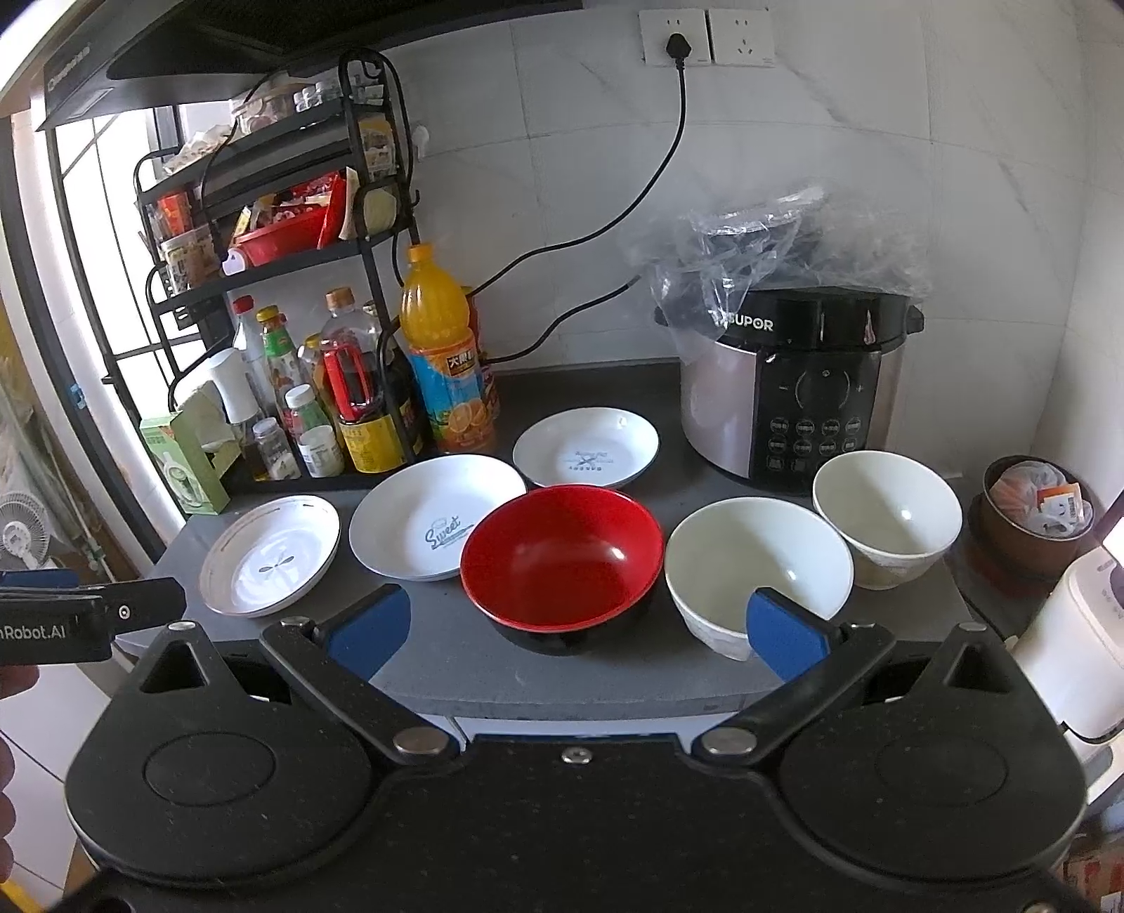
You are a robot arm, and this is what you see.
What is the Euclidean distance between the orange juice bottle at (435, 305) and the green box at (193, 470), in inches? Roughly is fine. roughly 18 in
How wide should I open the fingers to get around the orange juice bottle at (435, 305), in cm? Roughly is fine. About 8 cm, judging by the image.
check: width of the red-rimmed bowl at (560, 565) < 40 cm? yes
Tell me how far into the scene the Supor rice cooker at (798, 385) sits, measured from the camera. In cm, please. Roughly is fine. Somewhere near 46 cm.
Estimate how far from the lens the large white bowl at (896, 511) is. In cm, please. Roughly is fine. It's about 48 cm away.
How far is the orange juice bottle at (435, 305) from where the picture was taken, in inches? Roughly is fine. It's 23 in away.
